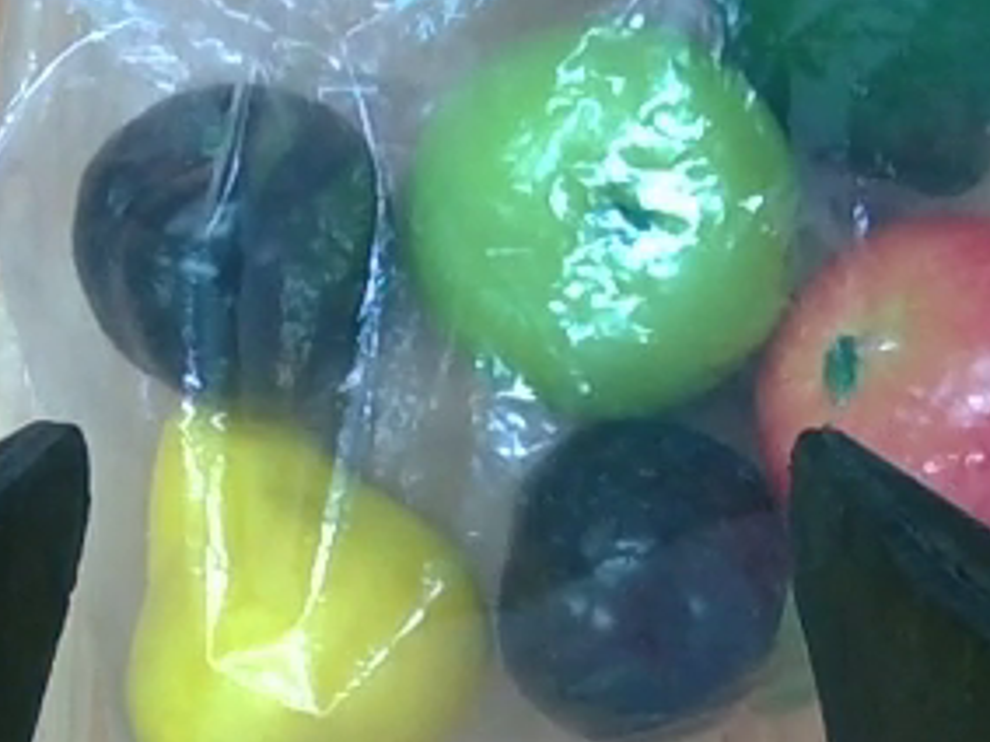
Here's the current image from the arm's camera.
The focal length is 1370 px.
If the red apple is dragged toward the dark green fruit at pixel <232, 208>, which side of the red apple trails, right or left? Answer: Right
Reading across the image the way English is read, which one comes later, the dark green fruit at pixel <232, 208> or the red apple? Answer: The red apple
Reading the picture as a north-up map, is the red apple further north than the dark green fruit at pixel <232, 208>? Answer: No
